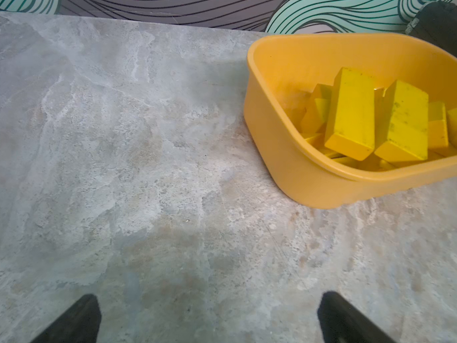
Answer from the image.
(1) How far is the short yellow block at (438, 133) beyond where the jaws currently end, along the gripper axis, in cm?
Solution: Approx. 12.4cm.
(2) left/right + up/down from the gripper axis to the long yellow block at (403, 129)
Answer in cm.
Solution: Move 14.5cm to the right and 3.9cm up.
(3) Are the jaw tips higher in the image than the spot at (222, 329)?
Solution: Yes.
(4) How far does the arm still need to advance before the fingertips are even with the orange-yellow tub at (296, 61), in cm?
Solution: Still 19.4cm.
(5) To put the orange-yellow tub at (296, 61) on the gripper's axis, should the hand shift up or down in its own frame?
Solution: You'd move up.
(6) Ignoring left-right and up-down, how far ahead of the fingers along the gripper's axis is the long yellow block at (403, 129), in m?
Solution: That'd be 0.101m.
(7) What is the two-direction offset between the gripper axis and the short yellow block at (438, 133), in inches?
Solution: It's 7.8in to the right and 1.1in up.
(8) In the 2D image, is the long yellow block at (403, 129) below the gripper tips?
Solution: No.
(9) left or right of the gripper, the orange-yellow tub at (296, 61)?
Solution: Right, that's it.
